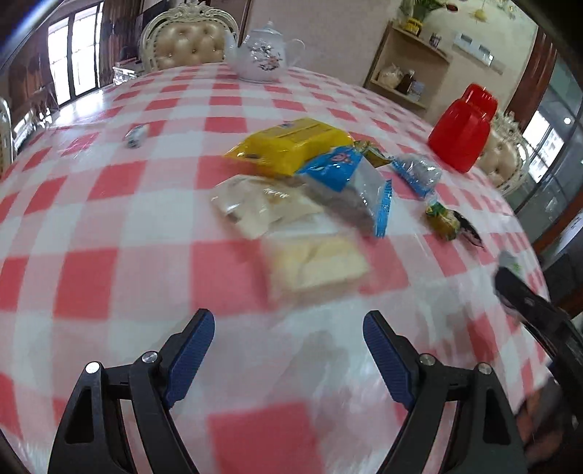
the point at <358, 286> camera range: 156 mm
depth of the point at <410, 234>: 206 mm
the point at <410, 234> ↔ the point at <271, 61> distance: 454 mm
